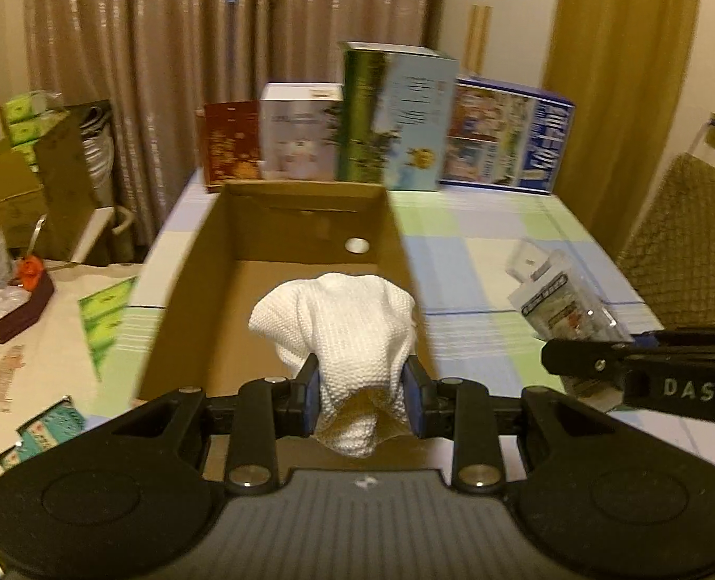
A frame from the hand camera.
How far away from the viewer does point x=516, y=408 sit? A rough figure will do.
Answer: 9 cm
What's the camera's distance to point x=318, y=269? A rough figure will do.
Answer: 56 cm
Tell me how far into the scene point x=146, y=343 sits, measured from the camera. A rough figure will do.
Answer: 43 cm
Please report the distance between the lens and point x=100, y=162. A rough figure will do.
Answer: 125 cm
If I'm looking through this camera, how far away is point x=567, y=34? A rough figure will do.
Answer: 65 cm
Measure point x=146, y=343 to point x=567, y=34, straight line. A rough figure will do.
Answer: 100 cm
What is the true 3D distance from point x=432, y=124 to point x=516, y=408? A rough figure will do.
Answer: 68 cm
